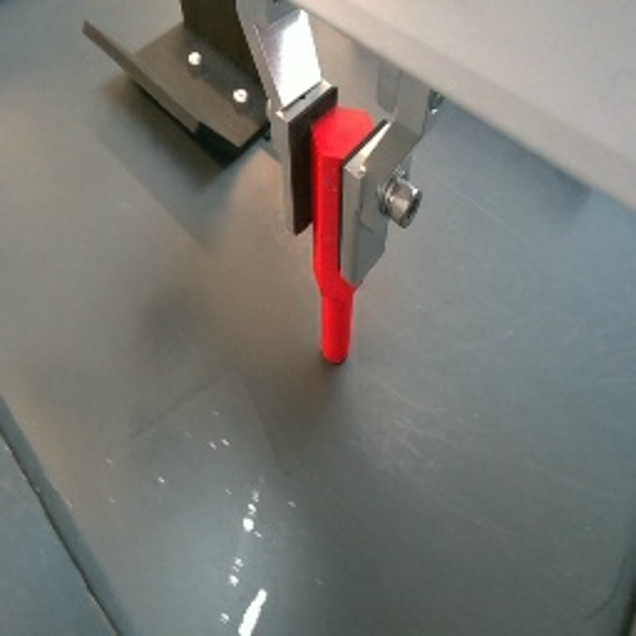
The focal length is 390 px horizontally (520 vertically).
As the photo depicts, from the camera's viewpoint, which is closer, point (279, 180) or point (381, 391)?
point (381, 391)

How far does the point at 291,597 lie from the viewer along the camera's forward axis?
6.34 inches

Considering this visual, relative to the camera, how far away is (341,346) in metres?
0.20

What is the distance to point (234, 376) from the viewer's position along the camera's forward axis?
20.1cm

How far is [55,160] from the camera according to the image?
0.856 ft

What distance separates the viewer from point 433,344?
21.0 cm

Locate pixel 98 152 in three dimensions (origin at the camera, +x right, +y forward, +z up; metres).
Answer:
(-0.146, 0.264, 0.085)

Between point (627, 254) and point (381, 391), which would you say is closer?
point (381, 391)

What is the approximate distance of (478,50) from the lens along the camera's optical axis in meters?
0.07

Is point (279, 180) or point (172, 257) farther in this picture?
point (279, 180)

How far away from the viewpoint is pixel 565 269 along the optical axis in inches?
9.15

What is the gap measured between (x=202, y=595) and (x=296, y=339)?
100mm

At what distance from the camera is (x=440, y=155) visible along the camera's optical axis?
269mm

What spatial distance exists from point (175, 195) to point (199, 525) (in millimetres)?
156

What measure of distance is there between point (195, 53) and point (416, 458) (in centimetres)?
26.4

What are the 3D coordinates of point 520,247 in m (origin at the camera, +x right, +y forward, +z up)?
(0.130, 0.238, 0.033)

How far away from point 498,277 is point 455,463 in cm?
9.3

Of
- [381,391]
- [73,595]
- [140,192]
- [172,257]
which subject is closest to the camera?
[73,595]

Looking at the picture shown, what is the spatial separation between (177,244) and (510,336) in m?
0.20

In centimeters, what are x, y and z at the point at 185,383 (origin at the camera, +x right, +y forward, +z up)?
(-6.4, 19.8, -2.5)

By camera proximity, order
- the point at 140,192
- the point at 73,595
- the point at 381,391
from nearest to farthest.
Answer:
the point at 73,595 < the point at 381,391 < the point at 140,192

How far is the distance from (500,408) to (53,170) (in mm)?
296

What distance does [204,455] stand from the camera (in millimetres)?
184
